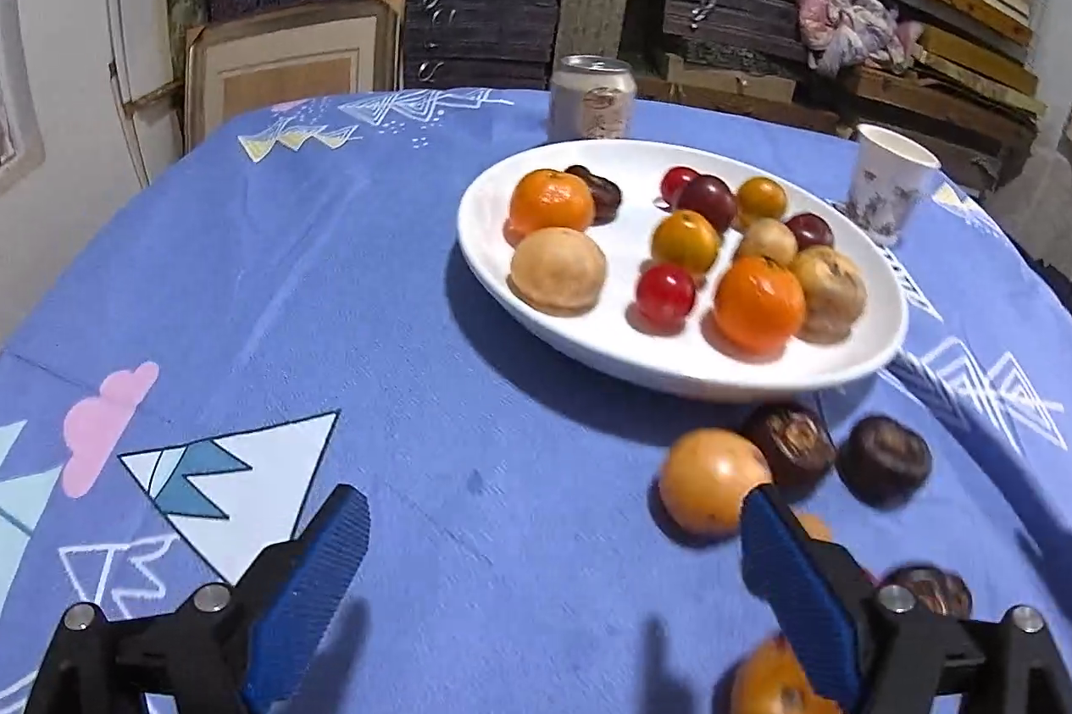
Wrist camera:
Using the dark fruit seen at (883, 459) as the baseline, is the orange fruit seen at (549, 199) farther from the camera or closer to it?
a) closer b) farther
b) farther
If we moved the dark fruit seen at (883, 459) instead of the camera, which way sideways would it need to go to be horizontally centred in the photo?
a) right b) left
b) left
Horizontally in the photo, is the path from the red tomato seen at (667, 290) to the dark fruit seen at (883, 459) to the right or to the left?
a) right b) left
a) right
in this photo, which way does the orange fruit seen at (549, 199) have to slide to end up at the dark fruit seen at (883, 459): right or left?
a) right b) left
a) right
